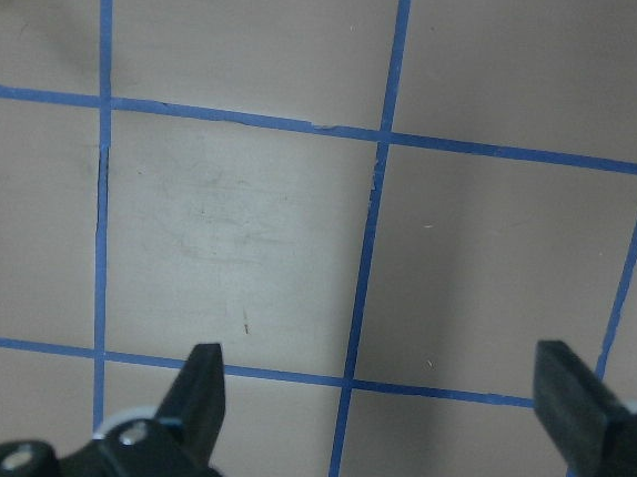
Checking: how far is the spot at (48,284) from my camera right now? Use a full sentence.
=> The distance between the lens and the spot at (48,284) is 0.493 metres.
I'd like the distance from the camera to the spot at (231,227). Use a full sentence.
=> From the lens, the spot at (231,227) is about 0.472 metres away.
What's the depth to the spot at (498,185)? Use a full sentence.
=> In this image, the depth of the spot at (498,185) is roughly 0.451 metres.
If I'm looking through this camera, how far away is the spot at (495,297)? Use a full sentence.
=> From the look of it, the spot at (495,297) is 0.478 metres from the camera.
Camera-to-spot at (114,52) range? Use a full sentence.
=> From where the picture was taken, the spot at (114,52) is about 0.437 metres away.
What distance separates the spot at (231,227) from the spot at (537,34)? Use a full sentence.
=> The actual distance between the spot at (231,227) and the spot at (537,34) is close to 0.309 metres.
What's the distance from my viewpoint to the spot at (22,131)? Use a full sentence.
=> The spot at (22,131) lies at roughly 0.457 metres from the camera.
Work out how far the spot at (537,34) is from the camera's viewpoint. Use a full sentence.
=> The camera's distance to the spot at (537,34) comes out to 0.418 metres.
